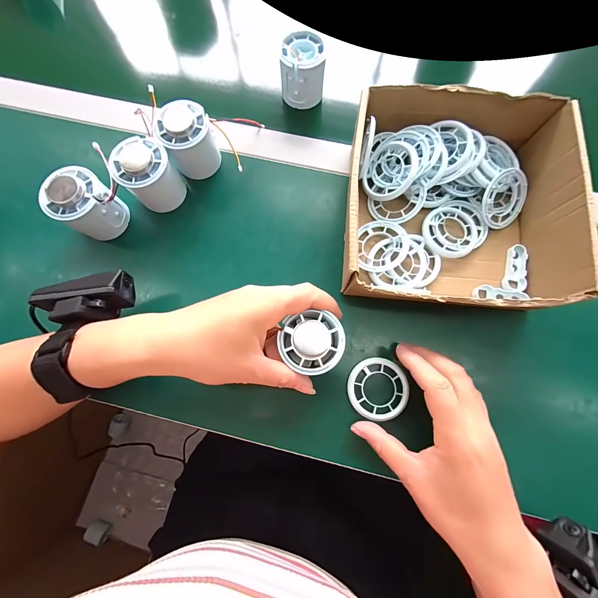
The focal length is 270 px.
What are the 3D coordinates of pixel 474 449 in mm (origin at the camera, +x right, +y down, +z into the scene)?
(123, 105, 188)

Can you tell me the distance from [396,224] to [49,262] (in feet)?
1.233

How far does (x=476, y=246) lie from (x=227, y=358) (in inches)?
10.68

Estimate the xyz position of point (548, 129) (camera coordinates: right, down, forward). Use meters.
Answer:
(0.243, -0.166, 0.263)

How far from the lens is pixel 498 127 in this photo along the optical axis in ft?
0.933

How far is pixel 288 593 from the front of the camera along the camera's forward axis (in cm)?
18.6

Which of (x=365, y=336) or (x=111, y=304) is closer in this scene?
(x=111, y=304)

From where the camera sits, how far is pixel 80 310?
212 mm

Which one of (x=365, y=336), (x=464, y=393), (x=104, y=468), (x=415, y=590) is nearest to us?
(x=464, y=393)

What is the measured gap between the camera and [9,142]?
34.5 cm

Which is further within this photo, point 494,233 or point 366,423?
point 494,233

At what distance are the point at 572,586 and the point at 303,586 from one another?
0.629 ft

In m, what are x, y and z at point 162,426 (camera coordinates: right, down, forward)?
(-0.470, 0.442, 0.929)

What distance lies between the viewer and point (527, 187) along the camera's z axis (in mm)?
279

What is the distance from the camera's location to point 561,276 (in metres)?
0.236

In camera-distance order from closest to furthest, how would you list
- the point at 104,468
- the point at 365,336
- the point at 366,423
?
the point at 366,423 → the point at 365,336 → the point at 104,468

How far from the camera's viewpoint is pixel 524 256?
10.95 inches

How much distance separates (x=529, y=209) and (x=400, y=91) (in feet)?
0.584

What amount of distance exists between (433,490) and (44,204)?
0.408m

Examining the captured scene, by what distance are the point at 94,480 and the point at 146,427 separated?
224mm

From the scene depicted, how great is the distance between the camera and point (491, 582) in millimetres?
176

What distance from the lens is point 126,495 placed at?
2.825 feet

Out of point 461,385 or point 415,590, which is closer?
point 461,385
